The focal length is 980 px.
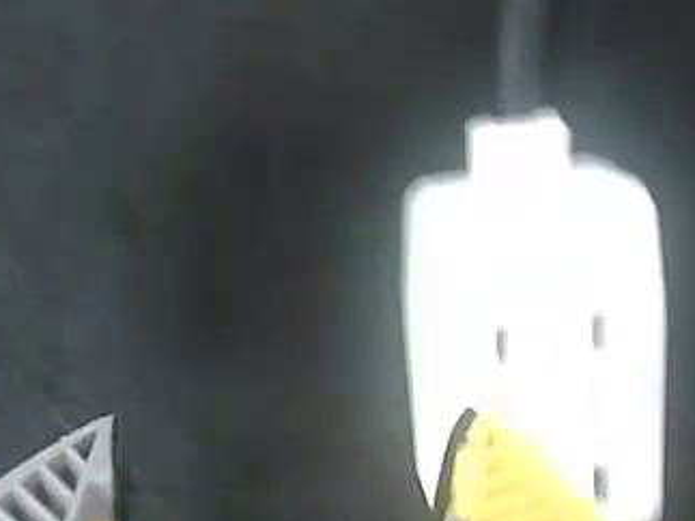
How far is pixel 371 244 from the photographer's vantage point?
141 millimetres

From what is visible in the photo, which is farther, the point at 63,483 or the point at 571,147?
the point at 571,147

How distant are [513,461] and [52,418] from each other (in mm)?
67

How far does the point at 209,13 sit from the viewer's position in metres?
0.130

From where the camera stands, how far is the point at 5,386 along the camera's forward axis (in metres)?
0.139

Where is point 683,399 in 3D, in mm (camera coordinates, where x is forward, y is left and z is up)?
(153, -50, -21)

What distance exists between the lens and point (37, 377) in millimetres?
139

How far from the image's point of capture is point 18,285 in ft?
0.445

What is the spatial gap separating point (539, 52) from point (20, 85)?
0.229 ft

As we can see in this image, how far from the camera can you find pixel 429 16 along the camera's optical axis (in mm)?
134

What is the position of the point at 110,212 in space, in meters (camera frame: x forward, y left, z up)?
(0.135, 0.033, 0.007)

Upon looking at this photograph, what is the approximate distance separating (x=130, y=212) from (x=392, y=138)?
1.49 inches

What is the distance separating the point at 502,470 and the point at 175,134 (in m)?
0.061

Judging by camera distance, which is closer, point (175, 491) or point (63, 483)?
point (63, 483)

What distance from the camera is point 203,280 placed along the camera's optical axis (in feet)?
0.456

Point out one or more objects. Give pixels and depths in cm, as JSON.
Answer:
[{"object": "socket", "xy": [539, 304], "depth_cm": 13.0}]

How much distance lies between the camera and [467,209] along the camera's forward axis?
0.127m
